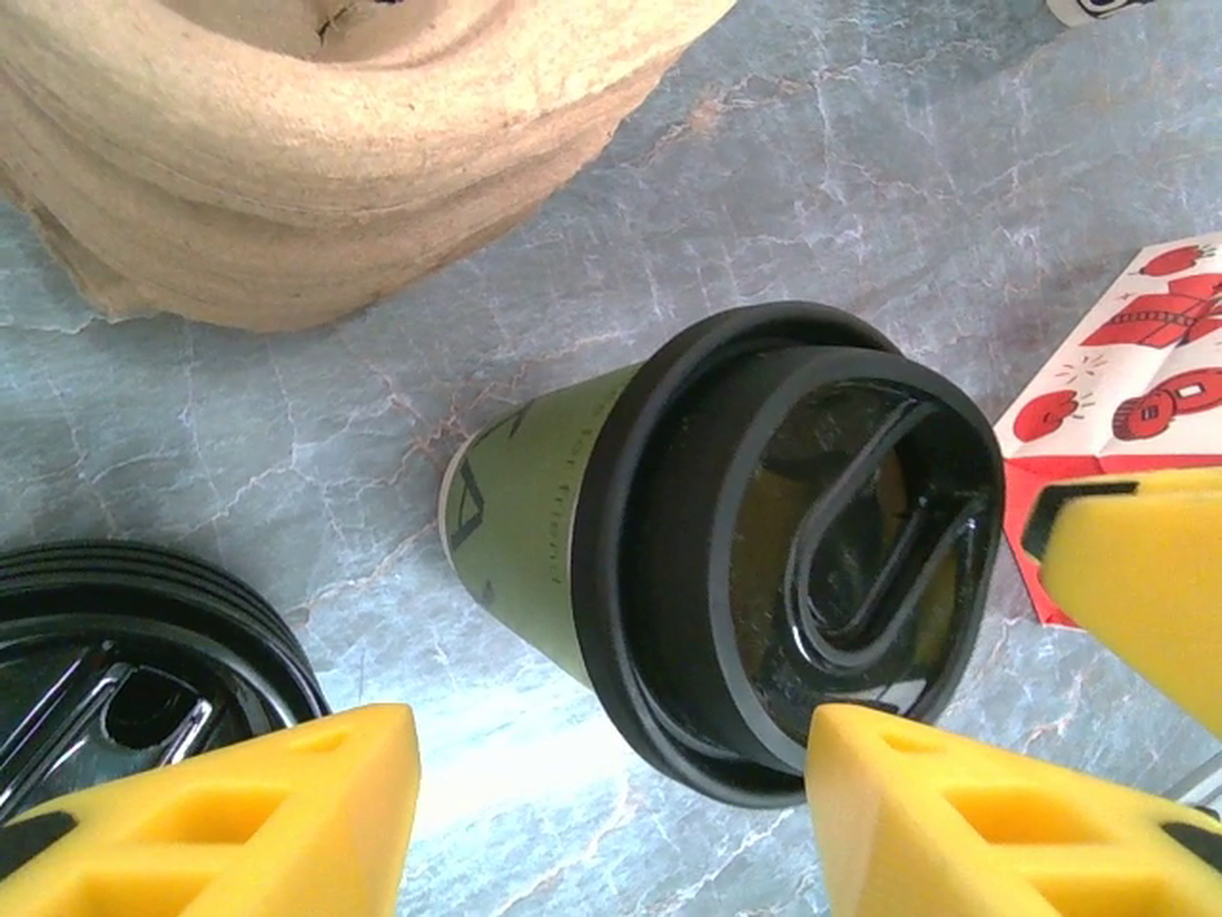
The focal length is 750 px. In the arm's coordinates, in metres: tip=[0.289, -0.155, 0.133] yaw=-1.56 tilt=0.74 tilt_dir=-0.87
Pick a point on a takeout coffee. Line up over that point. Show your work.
Takeout coffee: at (545, 553)
Where the gripper would land: (344, 593)
Offset right in the image ≈ 0.013 m
Offset up in the image ≈ 0.018 m
Image right, in the arm's axes = (cos(yaw), sin(yaw)) = (cos(-1.56), sin(-1.56)) = (0.011, -1.000)
Image up, in the arm's axes = (-sin(yaw), cos(yaw)) = (1.000, 0.011)
Move = offset right × image right + offset up × image up = 0.013 × (0.011, -1.000) + 0.018 × (1.000, 0.011) = (0.018, -0.013) m
Goal = tip + move = (0.289, -0.155) + (0.018, -0.013) = (0.307, -0.168) m
Length of the move = √(0.018² + (-0.013)²) = 0.022 m
Lined up before moving (within 0.02 m)? 0.022 ≥ 0.02, so no
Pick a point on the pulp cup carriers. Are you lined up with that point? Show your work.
Pulp cup carriers: at (327, 153)
Where the gripper would land: (344, 593)
Offset right in the image ≈ -0.032 m
Offset up in the image ≈ 0.067 m
Image right, in the arm's axes = (cos(yaw), sin(yaw)) = (cos(-1.56), sin(-1.56)) = (0.011, -1.000)
Image up, in the arm's axes = (-sin(yaw), cos(yaw)) = (1.000, 0.011)
Move = offset right × image right + offset up × image up = -0.032 × (0.011, -1.000) + 0.067 × (1.000, 0.011) = (0.067, 0.033) m
Goal = tip + move = (0.289, -0.155) + (0.067, 0.033) = (0.356, -0.122) m
Length of the move = √(0.067² + 0.033²) = 0.075 m
Lined up (within 0.02 m)? 0.075 ≥ 0.02, so no
